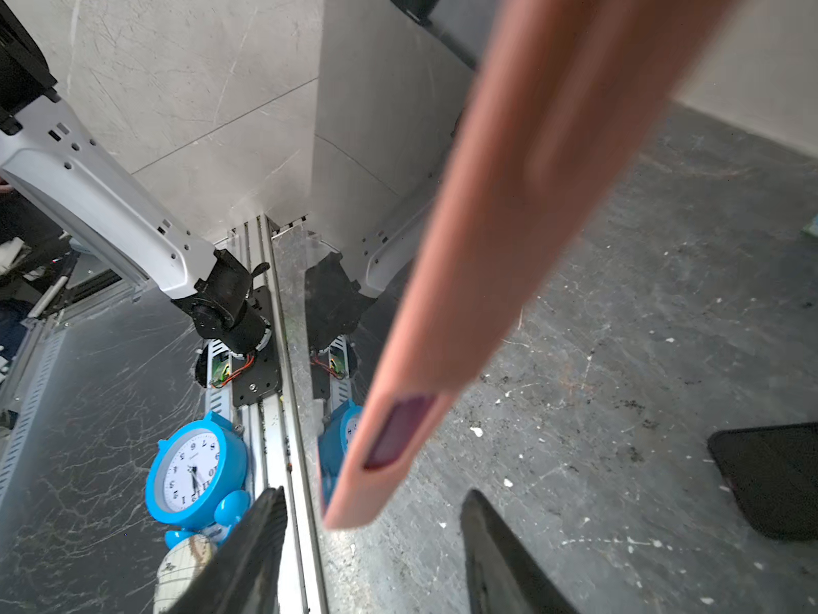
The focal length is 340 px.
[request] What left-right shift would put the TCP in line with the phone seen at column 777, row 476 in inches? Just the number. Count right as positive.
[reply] +12.6
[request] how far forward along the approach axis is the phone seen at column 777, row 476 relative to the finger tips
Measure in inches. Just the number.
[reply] 4.7
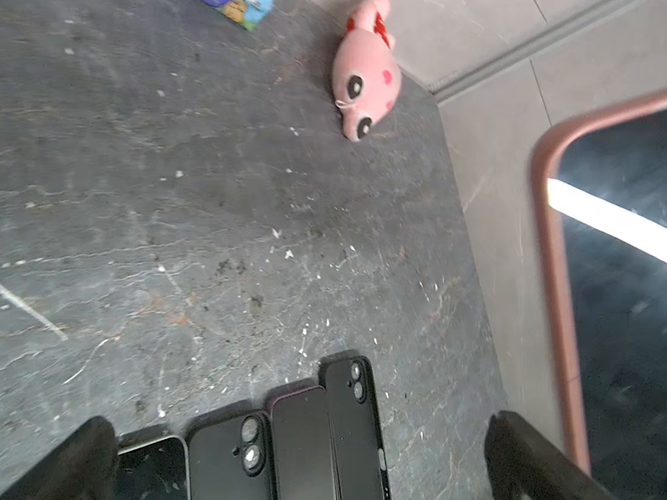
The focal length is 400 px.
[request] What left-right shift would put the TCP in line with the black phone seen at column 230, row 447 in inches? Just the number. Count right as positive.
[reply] -2.1
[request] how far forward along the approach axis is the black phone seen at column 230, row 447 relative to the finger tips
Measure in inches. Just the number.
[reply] 5.3
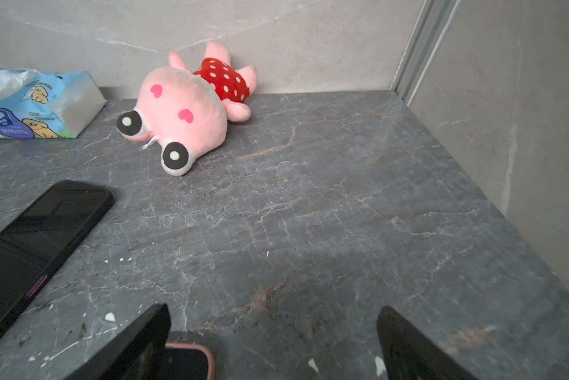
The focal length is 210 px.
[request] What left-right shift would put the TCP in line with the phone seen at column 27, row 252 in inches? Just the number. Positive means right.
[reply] -8.8
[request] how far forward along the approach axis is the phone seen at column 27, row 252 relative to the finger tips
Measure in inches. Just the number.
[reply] 3.7
